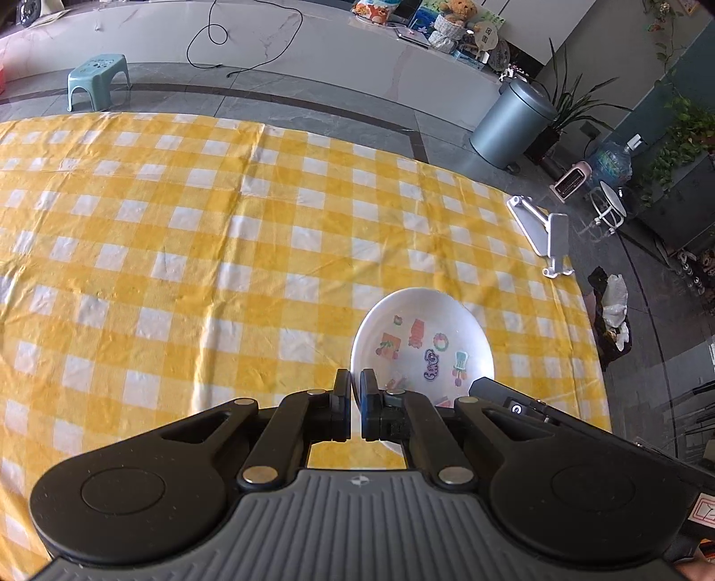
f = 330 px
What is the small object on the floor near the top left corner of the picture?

It is a small light blue stool.

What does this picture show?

A black two-fingered gripper is over a white bowl with small colorful stickers or pictures in it, on a table with a yellow-and-white checked cover, with a tiled floor and household items in the background.

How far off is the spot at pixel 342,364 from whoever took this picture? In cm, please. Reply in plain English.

The spot at pixel 342,364 sits about 28.6 cm away.

